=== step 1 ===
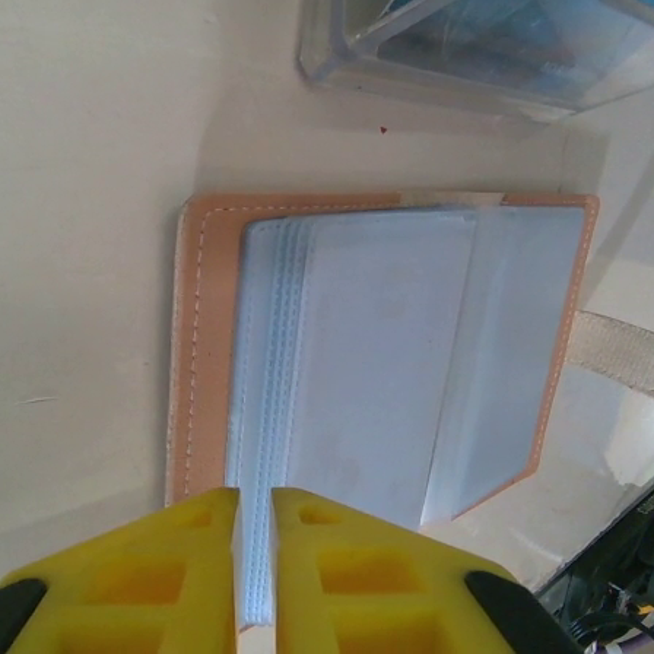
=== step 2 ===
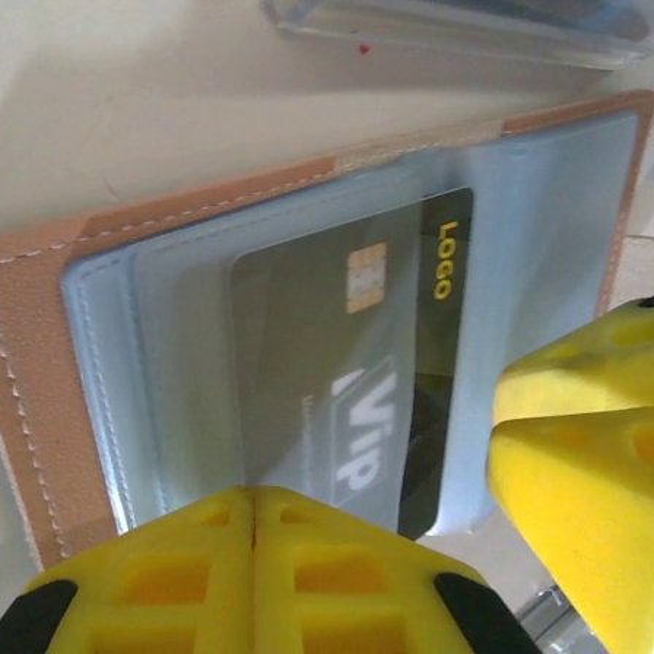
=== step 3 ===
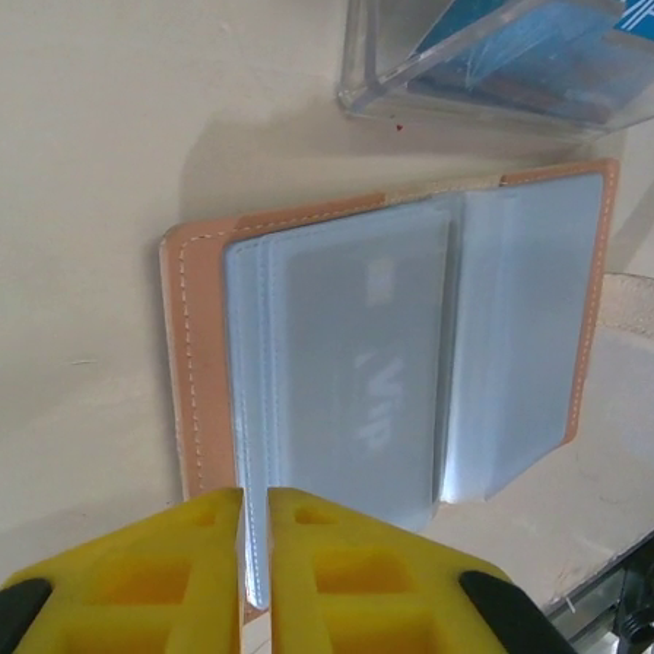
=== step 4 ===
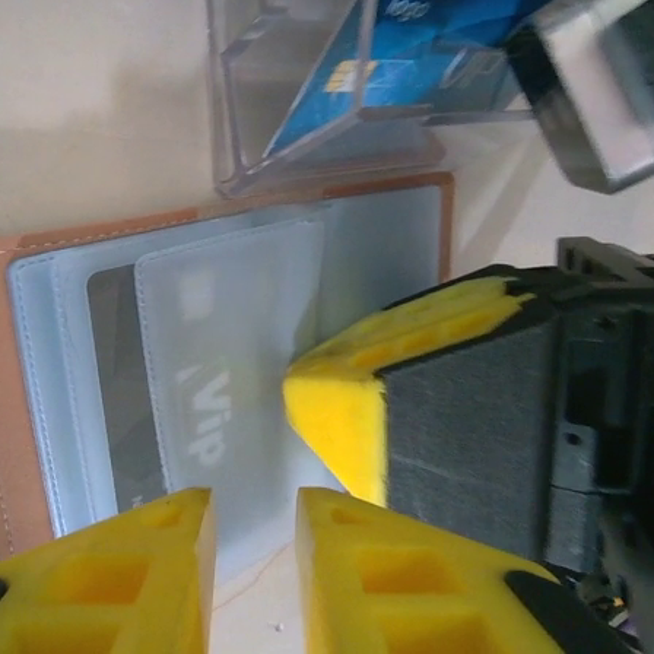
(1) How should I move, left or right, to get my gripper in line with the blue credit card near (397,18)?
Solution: right
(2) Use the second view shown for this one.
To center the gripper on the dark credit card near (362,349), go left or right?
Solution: right
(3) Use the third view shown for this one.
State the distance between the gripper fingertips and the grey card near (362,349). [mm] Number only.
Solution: 55
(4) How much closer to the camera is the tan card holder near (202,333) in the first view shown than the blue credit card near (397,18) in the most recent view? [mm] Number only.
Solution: 22
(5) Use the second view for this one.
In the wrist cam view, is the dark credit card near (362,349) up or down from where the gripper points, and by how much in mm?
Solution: up: 21
